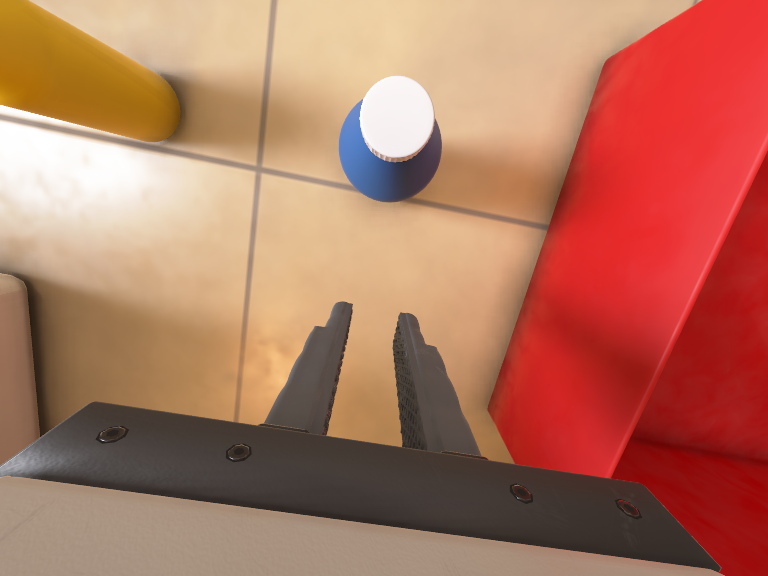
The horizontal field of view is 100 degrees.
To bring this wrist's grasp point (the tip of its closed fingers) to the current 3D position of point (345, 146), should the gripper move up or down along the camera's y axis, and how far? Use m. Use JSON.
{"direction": "up", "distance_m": 0.111}

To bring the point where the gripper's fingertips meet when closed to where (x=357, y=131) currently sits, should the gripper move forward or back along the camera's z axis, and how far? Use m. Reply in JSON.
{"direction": "back", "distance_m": 0.025}

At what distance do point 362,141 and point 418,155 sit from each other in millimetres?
31

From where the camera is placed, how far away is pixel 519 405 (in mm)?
369

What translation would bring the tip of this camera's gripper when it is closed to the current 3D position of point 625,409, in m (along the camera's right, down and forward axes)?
(0.179, 0.063, 0.026)

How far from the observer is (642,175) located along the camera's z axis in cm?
26.0

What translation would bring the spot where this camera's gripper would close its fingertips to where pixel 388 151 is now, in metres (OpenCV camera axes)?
(0.009, -0.082, -0.067)

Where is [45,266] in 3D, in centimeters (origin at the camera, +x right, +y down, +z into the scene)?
(-40.6, -2.6, 39.0)

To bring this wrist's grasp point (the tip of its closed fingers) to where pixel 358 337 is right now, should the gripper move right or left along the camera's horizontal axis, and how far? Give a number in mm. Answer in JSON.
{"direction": "left", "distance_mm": 26}

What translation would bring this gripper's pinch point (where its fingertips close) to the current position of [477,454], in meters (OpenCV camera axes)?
(0.033, 0.024, -0.114)

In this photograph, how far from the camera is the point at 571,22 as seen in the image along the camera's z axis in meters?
0.335

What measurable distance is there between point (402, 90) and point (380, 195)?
84 mm

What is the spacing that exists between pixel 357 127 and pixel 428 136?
0.199 feet

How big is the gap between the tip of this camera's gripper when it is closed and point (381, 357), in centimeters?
23.2

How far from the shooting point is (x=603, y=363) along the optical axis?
0.261 meters

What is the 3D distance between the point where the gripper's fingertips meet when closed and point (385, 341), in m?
0.221

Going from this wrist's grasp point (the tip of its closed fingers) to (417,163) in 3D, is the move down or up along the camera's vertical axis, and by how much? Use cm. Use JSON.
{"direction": "up", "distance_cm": 9.4}

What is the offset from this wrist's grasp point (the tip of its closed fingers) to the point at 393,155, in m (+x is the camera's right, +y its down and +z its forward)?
(0.011, -0.081, -0.066)

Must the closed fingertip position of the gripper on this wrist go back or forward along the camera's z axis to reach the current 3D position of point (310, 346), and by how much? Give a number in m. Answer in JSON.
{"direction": "back", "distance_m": 0.071}

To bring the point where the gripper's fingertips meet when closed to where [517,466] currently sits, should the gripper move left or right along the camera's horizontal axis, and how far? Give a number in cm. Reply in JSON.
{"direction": "right", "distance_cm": 3.8}
